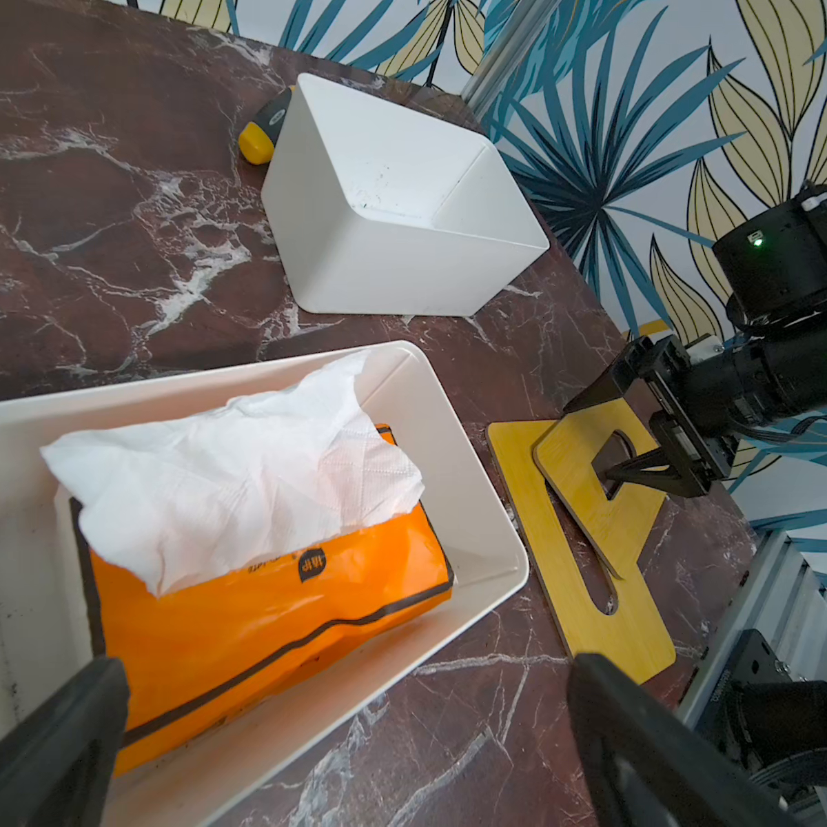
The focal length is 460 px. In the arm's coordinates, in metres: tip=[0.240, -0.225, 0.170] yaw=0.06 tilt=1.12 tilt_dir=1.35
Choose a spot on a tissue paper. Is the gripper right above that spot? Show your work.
Tissue paper: at (211, 492)
Spot straight below the gripper: (226, 697)
Gap right in the image ≈ -0.020 m
Gap up in the image ≈ 0.058 m
Image right, in the arm's axes = (cos(yaw), sin(yaw)) = (cos(0.06), sin(0.06)) = (0.998, 0.060)
Image up, in the arm's axes = (-sin(yaw), cos(yaw)) = (-0.060, 0.998)
Move = gap right × image right + gap up × image up = -0.020 × (0.998, 0.060) + 0.058 × (-0.060, 0.998) = (-0.023, 0.057) m
Goal = tip + move = (0.240, -0.225) + (-0.023, 0.057) = (0.217, -0.168) m
Length of the move = √((-0.023)² + 0.057²) = 0.061 m
Lined up (within 0.02 m)? 0.061 ≥ 0.02, so no
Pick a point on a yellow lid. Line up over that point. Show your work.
Yellow lid: at (253, 142)
Spot straight below the gripper: (226, 697)
Gap right in the image ≈ -0.016 m (measured in the arm's xy plane; from this camera angle, the point appears right of the landing spot)
Gap up in the image ≈ 0.379 m
Image right, in the arm's axes = (cos(yaw), sin(yaw)) = (cos(0.06), sin(0.06)) = (0.998, 0.060)
Image up, in the arm's axes = (-sin(yaw), cos(yaw)) = (-0.060, 0.998)
Move = gap right × image right + gap up × image up = -0.016 × (0.998, 0.060) + 0.379 × (-0.060, 0.998) = (-0.039, 0.377) m
Goal = tip + move = (0.240, -0.225) + (-0.039, 0.377) = (0.201, 0.152) m
Length of the move = √((-0.039)² + 0.377²) = 0.379 m
Lined up before the move (within 0.02 m)? 0.379 ≥ 0.02, so no
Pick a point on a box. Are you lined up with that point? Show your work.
Box: at (377, 185)
Spot straight below the gripper: (226, 697)
Gap right in the image ≈ 0.100 m
Gap up in the image ≈ 0.397 m
Image right, in the arm's axes = (cos(yaw), sin(yaw)) = (cos(0.06), sin(0.06)) = (0.998, 0.060)
Image up, in the arm's axes = (-sin(yaw), cos(yaw)) = (-0.060, 0.998)
Move = gap right × image right + gap up × image up = 0.100 × (0.998, 0.060) + 0.397 × (-0.060, 0.998) = (0.076, 0.402) m
Goal = tip + move = (0.240, -0.225) + (0.076, 0.402) = (0.316, 0.177) m
Length of the move = √(0.076² + 0.402²) = 0.409 m
Lined up (within 0.02 m)? 0.409 ≥ 0.02, so no
